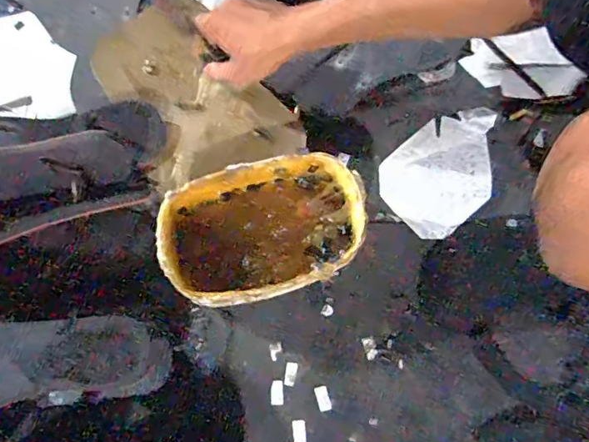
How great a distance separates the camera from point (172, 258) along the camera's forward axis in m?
0.45

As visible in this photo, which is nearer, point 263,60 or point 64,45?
point 263,60

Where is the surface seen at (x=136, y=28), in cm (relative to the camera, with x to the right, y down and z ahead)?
(-19.8, -23.8, 59.6)

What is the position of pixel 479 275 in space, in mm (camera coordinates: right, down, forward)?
(201, 61, 532)

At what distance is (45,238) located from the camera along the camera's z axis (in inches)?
18.55

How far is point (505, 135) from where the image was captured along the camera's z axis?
57.7 centimetres

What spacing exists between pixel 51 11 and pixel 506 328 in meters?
0.67

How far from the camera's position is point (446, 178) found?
1.857 ft

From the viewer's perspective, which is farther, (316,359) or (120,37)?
(120,37)

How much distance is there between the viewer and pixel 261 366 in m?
0.50

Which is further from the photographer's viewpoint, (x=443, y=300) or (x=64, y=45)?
(x=64, y=45)

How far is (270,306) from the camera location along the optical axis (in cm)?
52.1

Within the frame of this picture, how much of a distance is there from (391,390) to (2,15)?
0.67m

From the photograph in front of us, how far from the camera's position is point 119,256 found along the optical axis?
505 millimetres

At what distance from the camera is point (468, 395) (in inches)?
19.60

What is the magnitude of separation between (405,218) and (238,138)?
0.689 feet

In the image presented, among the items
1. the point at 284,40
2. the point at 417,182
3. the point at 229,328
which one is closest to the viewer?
the point at 284,40

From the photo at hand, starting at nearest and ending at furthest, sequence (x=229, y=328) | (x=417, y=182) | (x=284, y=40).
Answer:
(x=284, y=40) → (x=229, y=328) → (x=417, y=182)

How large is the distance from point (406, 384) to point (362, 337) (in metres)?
0.07

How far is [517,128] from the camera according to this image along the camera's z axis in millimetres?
578

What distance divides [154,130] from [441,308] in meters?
0.38

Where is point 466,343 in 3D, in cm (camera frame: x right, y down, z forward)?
(18.1, 13.0, 51.2)

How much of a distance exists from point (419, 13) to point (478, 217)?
24.4cm
